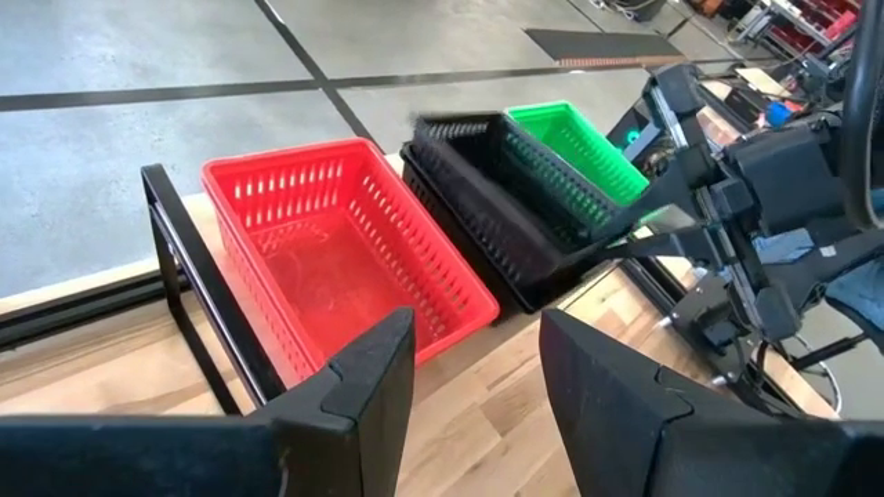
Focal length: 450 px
1. How far must the arm move sideways so the gripper is aligned with the baskets seen at 346,256 in metres?
Left by 0.082 metres
2. What is the remaining forward travel for the fingers to reach the baskets seen at 346,256 in metres?
~0.204 metres
